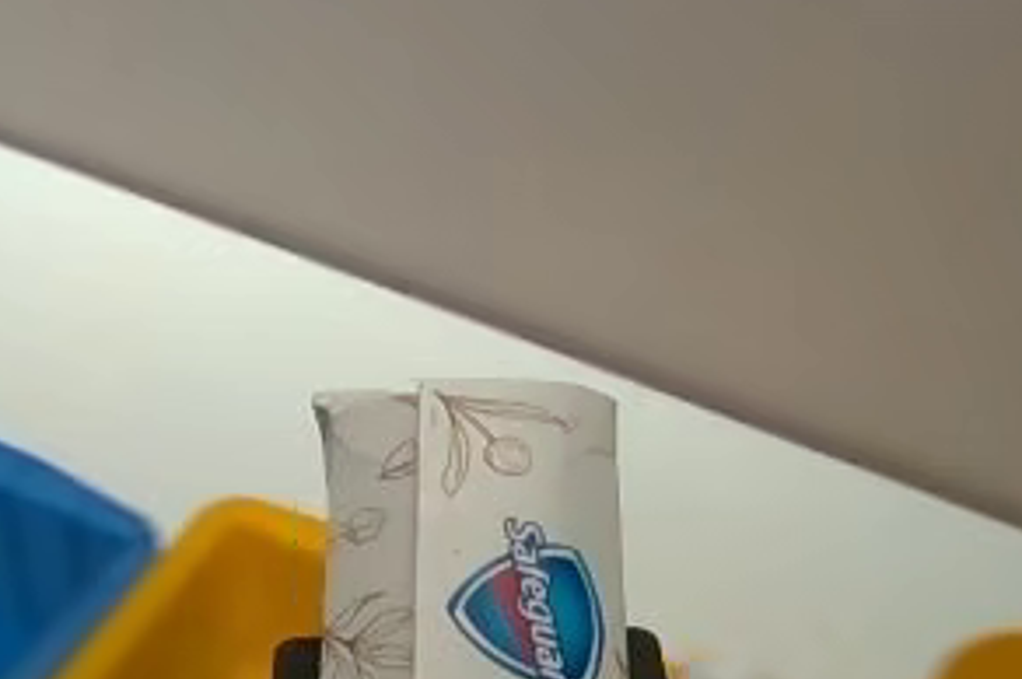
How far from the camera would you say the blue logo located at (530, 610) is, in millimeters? 154 millimeters.
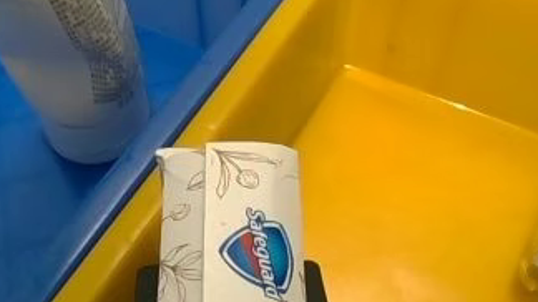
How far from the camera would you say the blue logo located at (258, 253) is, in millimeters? 153 millimeters.
